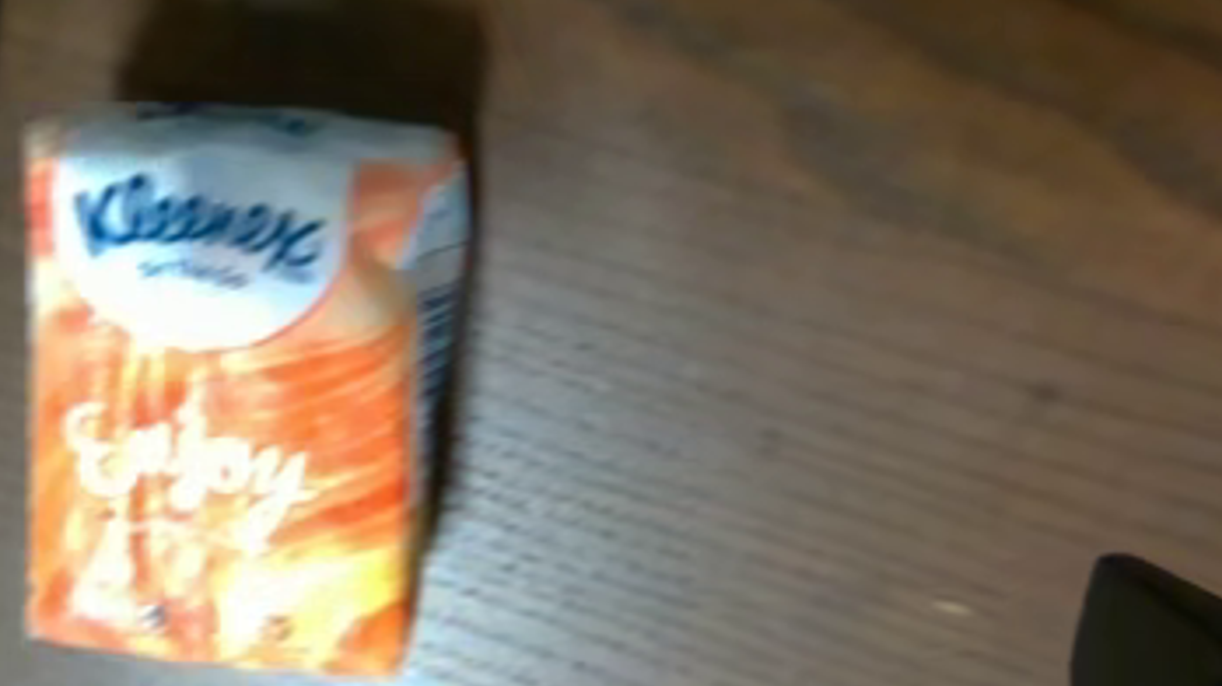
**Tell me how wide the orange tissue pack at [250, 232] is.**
About 5.1 cm across.

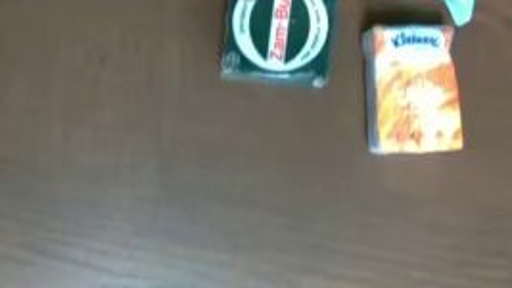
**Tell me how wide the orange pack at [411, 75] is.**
About 5.3 cm across.

